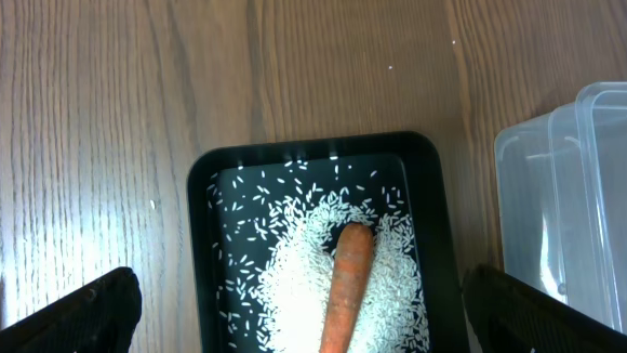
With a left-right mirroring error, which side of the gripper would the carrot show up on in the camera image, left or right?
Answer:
left
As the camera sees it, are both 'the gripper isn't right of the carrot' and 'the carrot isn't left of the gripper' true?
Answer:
yes
